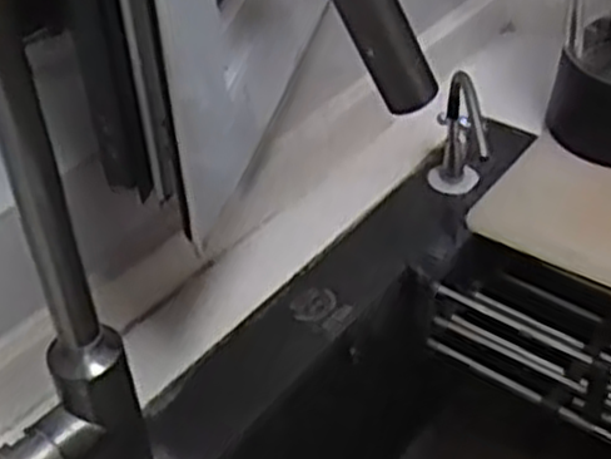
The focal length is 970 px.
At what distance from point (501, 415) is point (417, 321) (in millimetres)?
245

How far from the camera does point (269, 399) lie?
70.3 cm

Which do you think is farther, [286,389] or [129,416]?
[286,389]

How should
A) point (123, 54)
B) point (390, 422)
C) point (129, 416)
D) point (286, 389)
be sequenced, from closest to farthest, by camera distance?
point (123, 54)
point (129, 416)
point (286, 389)
point (390, 422)

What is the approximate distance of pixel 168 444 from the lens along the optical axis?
26.00 inches

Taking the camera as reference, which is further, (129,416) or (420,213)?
(420,213)

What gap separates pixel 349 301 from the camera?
744 millimetres

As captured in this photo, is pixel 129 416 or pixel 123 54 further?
pixel 129 416

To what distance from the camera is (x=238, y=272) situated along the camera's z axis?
0.786 metres

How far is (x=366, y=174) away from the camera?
0.879 meters

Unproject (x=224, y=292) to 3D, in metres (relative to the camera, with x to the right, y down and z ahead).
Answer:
(-0.063, 0.049, 0.766)

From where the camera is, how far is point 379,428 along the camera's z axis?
2.629ft

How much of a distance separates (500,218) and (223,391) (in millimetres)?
266

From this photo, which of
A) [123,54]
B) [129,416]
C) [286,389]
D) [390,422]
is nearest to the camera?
[123,54]

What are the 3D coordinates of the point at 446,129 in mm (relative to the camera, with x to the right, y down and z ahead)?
(127, -89, 864)

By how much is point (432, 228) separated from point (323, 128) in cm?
12.8

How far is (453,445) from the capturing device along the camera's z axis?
99.4 cm

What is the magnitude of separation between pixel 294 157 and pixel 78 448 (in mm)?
356

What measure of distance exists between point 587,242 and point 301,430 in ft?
0.879

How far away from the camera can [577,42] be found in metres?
0.816

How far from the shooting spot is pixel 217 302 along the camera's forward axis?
2.484 feet

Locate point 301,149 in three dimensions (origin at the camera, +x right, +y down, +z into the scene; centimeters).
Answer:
(-0.3, -6.8, 83.3)

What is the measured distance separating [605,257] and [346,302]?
205 mm
